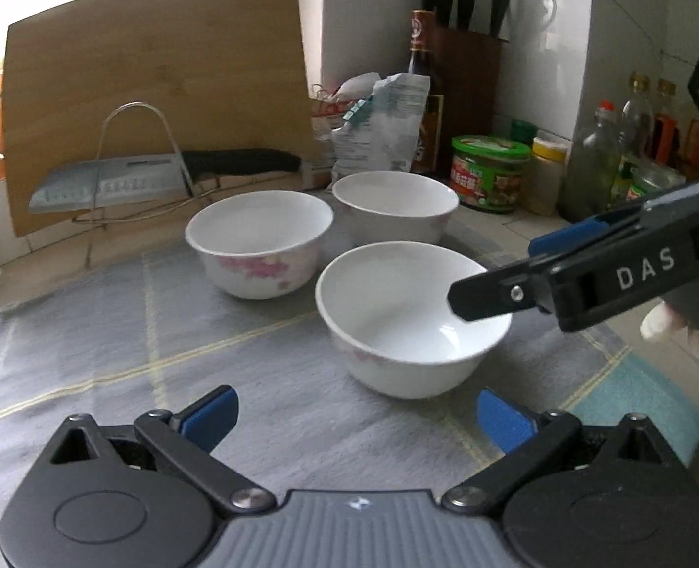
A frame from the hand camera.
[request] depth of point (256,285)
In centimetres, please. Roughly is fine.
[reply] 25 cm
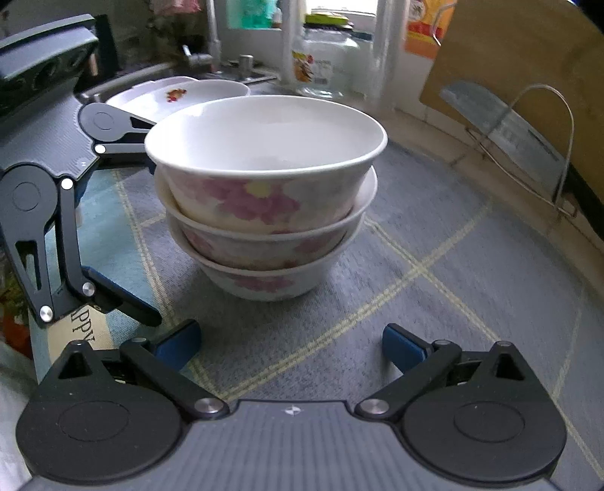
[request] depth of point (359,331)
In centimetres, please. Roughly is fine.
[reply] 15 cm
